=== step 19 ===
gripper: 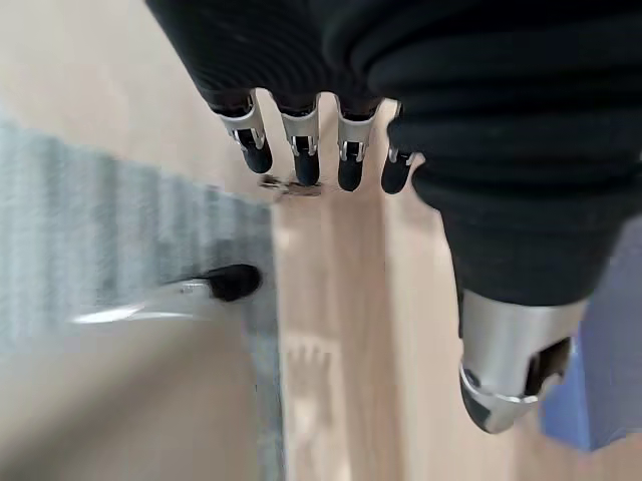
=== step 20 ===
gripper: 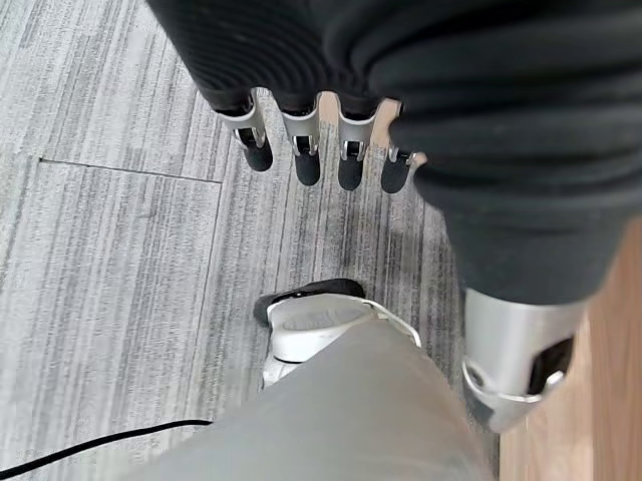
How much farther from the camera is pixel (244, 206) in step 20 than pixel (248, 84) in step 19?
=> 18.5 in
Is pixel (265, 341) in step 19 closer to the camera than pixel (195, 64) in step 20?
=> No
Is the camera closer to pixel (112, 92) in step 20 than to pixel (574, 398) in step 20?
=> No
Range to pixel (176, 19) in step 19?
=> Approx. 2.6 in
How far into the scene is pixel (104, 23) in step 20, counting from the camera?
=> Approx. 23.4 in
